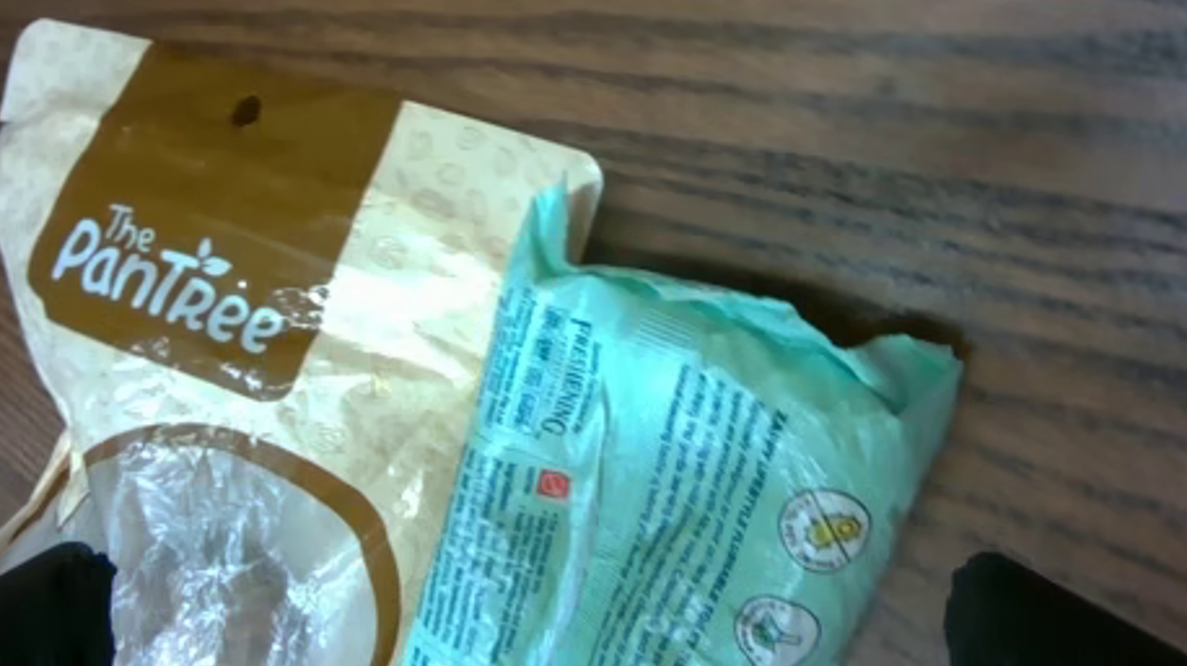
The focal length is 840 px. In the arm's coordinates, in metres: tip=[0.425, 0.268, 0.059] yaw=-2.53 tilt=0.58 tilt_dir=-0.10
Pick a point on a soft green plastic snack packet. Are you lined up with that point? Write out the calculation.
Soft green plastic snack packet: pixel (703, 447)
Where the gripper would land: (668, 492)
Gap right in the picture: about 0.006 m
Gap up in the picture: about 0.009 m
Picture right, in the arm's axes = (cos(yaw), sin(yaw)) = (cos(-2.53), sin(-2.53)) = (-0.819, -0.574)
Picture up, in the arm's axes = (-sin(yaw), cos(yaw)) = (0.574, -0.819)
Move = gap right * picture right + gap up * picture up = 0.006 * (-0.819, -0.574) + 0.009 * (0.574, -0.819) = (0.000, -0.011) m
Target = tip + move = (0.425, 0.268) + (0.000, -0.011) = (0.425, 0.257) m
Distance to move = sqrt(0.000^2 + (-0.011)^2) = 0.011 m
Lined up (within 0.02 m)? 0.011 < 0.02, so yes
